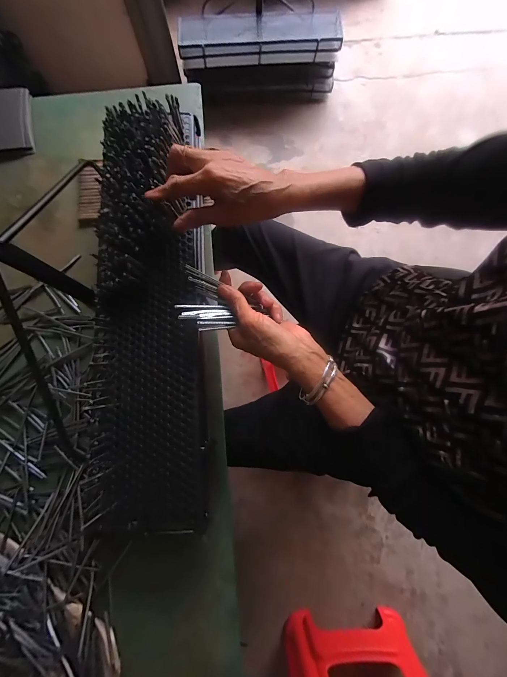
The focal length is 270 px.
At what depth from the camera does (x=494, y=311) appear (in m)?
0.206

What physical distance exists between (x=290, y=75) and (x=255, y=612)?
78.11 inches

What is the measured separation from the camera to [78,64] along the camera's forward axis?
114.2 centimetres

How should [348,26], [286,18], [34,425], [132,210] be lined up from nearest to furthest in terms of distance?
[132,210] < [34,425] < [286,18] < [348,26]

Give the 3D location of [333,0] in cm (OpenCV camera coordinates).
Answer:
(41.7, -176.6, 142.7)

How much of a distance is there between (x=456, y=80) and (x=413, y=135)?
0.293 m

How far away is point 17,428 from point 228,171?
488mm

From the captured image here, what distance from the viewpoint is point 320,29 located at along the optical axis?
3.704 ft

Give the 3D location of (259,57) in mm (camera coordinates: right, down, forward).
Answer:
(25, -1099, 1070)

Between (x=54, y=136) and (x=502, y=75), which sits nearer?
(x=54, y=136)

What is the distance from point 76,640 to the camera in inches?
14.29

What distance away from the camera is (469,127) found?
128.1 cm

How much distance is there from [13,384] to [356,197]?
0.581 m

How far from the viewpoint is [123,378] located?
0.361 metres

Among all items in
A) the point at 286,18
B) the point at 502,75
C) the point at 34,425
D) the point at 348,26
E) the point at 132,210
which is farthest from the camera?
the point at 348,26

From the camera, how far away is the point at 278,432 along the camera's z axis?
499 mm

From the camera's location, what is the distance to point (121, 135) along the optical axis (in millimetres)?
383

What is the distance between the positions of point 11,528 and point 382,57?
6.951 ft

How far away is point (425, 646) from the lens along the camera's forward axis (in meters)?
0.881

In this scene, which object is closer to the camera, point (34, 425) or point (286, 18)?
point (34, 425)

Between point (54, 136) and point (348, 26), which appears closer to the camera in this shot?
point (54, 136)

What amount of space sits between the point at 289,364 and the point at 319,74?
1424mm

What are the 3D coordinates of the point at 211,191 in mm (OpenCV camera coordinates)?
(-45, -158, 293)
